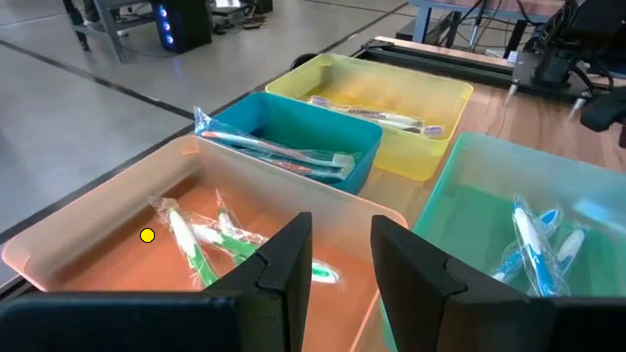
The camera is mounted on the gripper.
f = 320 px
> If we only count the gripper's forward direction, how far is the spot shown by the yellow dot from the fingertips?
18.4 cm
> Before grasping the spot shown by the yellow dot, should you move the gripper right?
no
